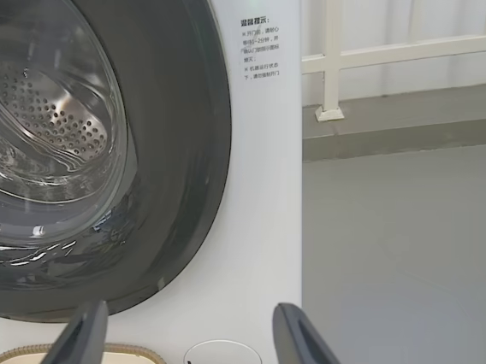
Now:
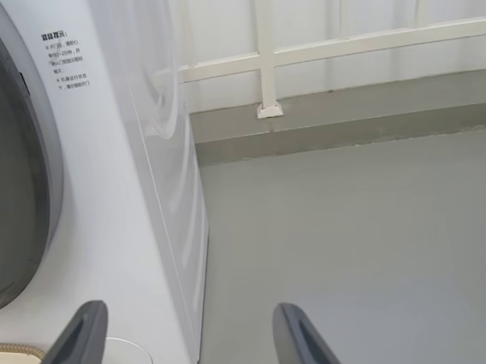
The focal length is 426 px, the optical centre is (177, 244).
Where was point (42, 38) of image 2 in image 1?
[241, 23]
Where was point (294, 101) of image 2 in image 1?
[350, 104]
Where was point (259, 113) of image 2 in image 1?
[319, 115]
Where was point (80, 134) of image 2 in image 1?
[253, 127]
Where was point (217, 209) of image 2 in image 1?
hidden
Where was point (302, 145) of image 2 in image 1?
[364, 149]
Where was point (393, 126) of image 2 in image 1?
[458, 132]
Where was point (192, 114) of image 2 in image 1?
hidden
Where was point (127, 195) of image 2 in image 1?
[286, 191]
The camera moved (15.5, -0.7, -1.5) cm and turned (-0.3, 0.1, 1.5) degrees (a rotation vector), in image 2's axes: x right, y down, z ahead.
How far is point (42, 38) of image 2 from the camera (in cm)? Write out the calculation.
In image 1: (241, 23)
Lens distortion: small
Without the rotation = (241, 23) rotated by (0.3, -0.1, -1.5) degrees = (235, 19)
Disparity in x = 235 - 42 = 193 px
Pixels from centre = 235 - 177 = 58 px
Depth = (focal length * move right - pixels from centre * move ahead) / disparity = (426 * 15.5 - 58 * (-1.5)) / 193 = (6603 - (-87)) / 193 = 6690 / 193 = 34.7 cm
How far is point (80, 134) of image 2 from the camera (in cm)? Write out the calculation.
In image 1: (253, 127)
Lens distortion: small
Without the rotation = (253, 127) rotated by (0.3, -0.1, -1.5) degrees = (249, 123)
Disparity in x = 249 - 80 = 169 px
Pixels from centre = 249 - 177 = 72 px
Depth = (focal length * move right - pixels from centre * move ahead) / disparity = (426 * 15.5 - 72 * (-1.5)) / 169 = (6603 - (-108)) / 169 = 6711 / 169 = 39.7 cm
